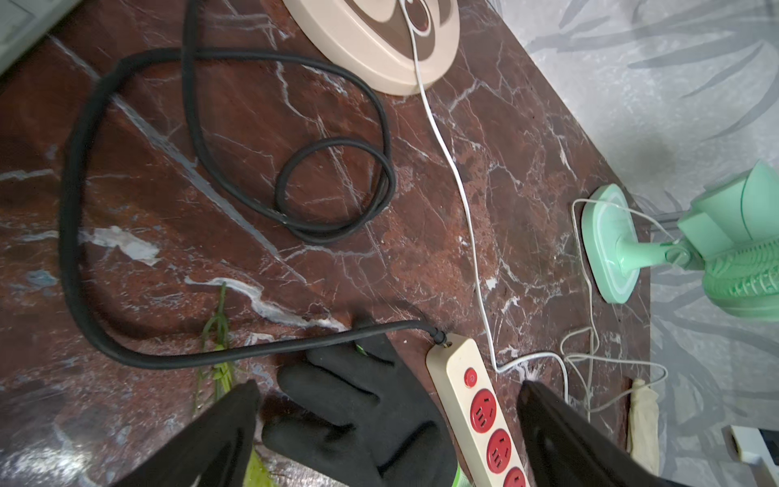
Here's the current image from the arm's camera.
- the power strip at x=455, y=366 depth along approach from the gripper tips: 11.4 centimetres
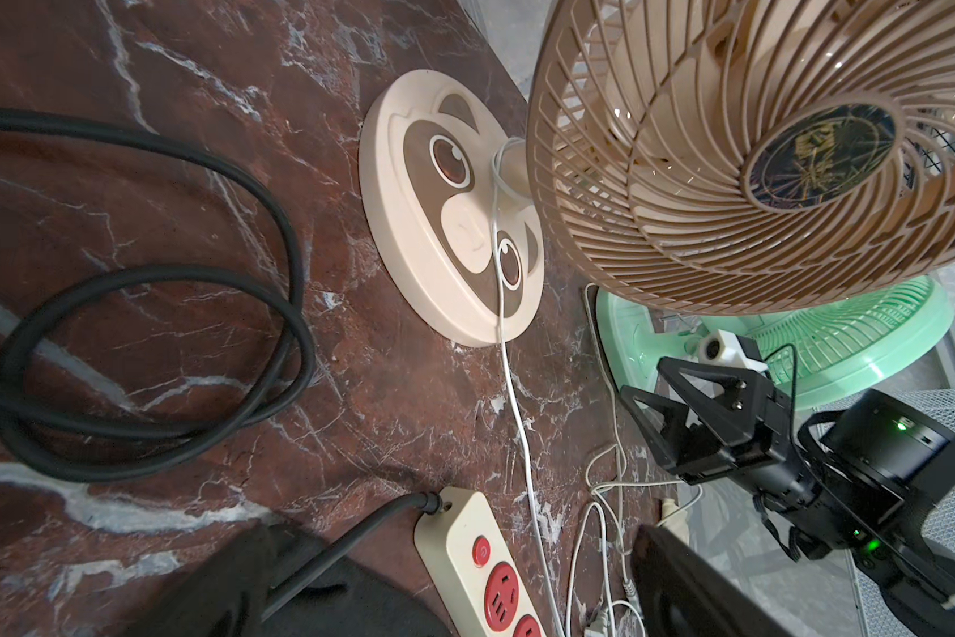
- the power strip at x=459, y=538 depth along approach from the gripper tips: 9.1 centimetres
